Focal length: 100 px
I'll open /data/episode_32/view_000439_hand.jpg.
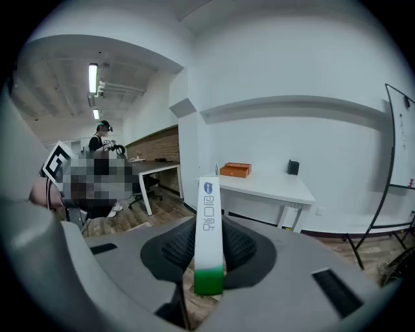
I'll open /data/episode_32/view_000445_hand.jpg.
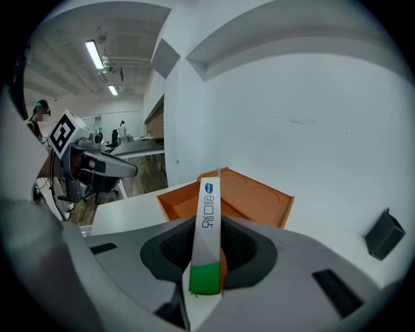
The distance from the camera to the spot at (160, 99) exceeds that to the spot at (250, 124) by 1.0 metres.
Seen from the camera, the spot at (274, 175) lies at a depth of 0.5 metres.
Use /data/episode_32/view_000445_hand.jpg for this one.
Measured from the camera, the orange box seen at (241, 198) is 0.3 metres away.
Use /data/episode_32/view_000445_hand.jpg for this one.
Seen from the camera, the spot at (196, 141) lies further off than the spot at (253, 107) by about 0.4 metres.
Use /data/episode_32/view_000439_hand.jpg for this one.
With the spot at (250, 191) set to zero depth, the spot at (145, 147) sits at 2.7 metres.
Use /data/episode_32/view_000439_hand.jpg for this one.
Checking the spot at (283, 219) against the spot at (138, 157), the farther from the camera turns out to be the spot at (138, 157).
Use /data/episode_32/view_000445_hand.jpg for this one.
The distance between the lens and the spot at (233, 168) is 0.7 metres.
